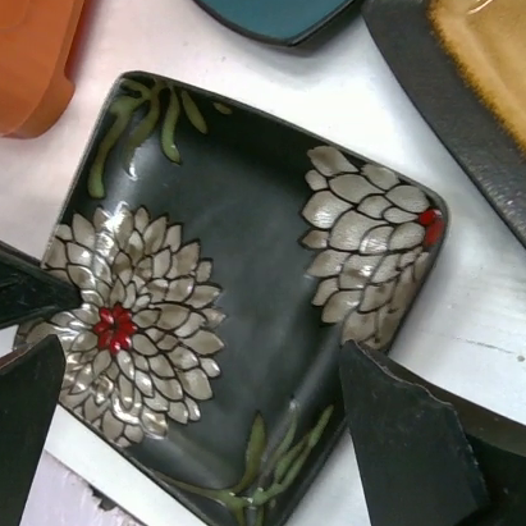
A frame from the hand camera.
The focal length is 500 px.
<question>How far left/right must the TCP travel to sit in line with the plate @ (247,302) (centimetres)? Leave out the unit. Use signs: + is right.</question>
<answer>1.9</answer>
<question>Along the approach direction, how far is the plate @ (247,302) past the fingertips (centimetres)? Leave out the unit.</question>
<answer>8.4</answer>
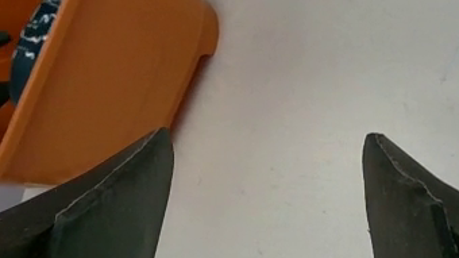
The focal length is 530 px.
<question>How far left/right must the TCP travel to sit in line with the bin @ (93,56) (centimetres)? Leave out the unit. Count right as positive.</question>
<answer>-16.8</answer>
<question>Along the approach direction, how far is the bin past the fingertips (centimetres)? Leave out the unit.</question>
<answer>23.0</answer>
